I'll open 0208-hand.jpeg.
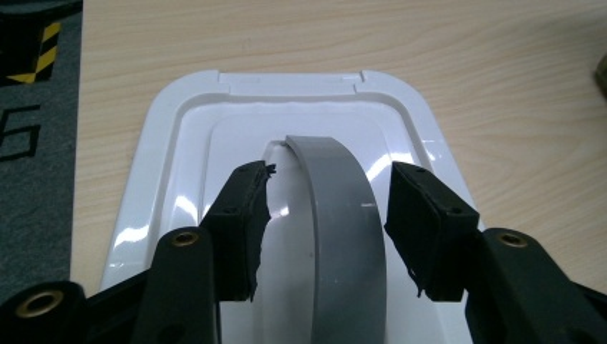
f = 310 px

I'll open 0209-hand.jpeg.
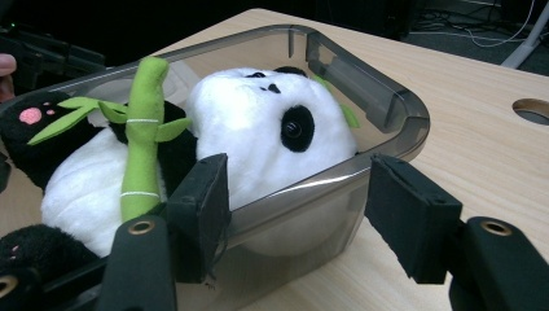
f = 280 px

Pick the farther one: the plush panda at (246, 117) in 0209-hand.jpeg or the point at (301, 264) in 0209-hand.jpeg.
the point at (301, 264) in 0209-hand.jpeg

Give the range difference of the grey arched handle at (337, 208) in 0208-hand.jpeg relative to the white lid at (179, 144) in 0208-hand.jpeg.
about -6.9 centimeters

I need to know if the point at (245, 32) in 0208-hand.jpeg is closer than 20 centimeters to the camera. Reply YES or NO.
NO

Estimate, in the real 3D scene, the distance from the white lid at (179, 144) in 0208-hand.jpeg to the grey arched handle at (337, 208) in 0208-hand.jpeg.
about 11.1 centimeters

